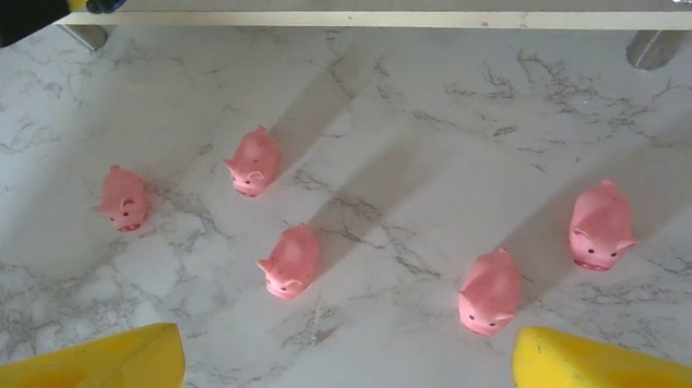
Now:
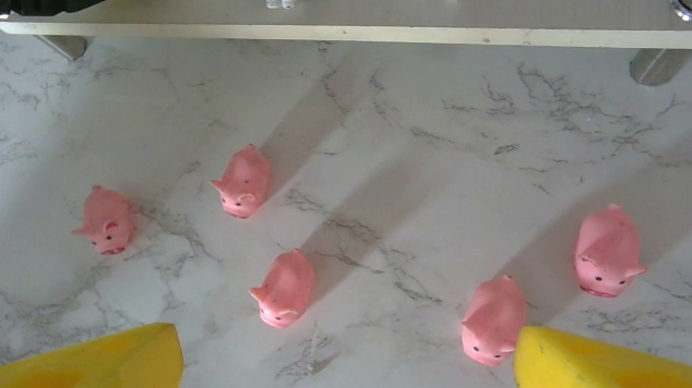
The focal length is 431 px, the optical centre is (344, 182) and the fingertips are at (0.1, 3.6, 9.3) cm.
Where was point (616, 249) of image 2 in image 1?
[608, 222]
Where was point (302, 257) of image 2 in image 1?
[308, 232]
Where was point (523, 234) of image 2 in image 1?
[520, 211]
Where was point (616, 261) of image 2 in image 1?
[608, 233]
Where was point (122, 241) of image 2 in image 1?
[138, 218]
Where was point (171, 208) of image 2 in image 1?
[184, 188]
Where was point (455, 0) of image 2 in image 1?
out of view
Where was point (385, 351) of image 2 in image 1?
[386, 322]
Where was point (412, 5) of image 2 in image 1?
out of view
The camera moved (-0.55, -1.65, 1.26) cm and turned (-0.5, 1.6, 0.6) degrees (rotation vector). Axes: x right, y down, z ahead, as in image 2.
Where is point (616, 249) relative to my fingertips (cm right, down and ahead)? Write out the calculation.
Same point in image 1: (608, 222)
Lens distortion: small
Corrected for the turn = (608, 222) rotated by (0.5, -1.6, -0.6) degrees = (592, 215)
Shift in y = 215 - 249 = -34 px
Pixels from centre = 215 - 182 = 33 px
Depth = (focal length · move down - pixels from centre · move ahead) / shift = (431 · (-1.65) - 33 · 1.26) / (-34) = (-711.15 - 41.58) / (-34) = -752.73 / (-34) = 22.1 cm
Right of the camera ≈ 14.1 cm
Down from the camera ≈ 3.5 cm
From the fingertips = (right, down, depth) - fingertips = (14.1, 3.5, 22.1) - (0.1, 3.6, 9.3) = (14.0, -0.1, 12.8) cm
If I closed now, would that point be between the fingertips? no
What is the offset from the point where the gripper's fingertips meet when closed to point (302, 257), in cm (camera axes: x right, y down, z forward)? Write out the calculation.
Same point in image 1: (308, 232)
Lens distortion: small
Corrected for the turn = (308, 232) rotated by (0.5, -1.6, -0.6) degrees = (296, 229)
Shift in y = 229 - 257 = -28 px
Pixels from centre = 229 - 182 = 47 px
Depth = (focal length · move down - pixels from centre · move ahead) / shift = (431 · (-1.65) - 47 · 1.26) / (-28) = (-711.15 - 59.22) / (-28) = -770.37 / (-28) = 27.5 cm
Right of the camera = (x - centre x) · depth / focal length = (302 - 344) · 27.5 / 431 = -2.7 cm
Down from the camera = (y - centre y) · depth / focal length = (257 - 182) · 27.5 / 431 = 4.8 cm
From the fingertips = (right, down, depth) - fingertips = (-2.7, 4.8, 27.5) - (0.1, 3.6, 9.3) = (-2.8, 1.2, 18.2) cm
If I closed now, would that point be between the fingertips? no
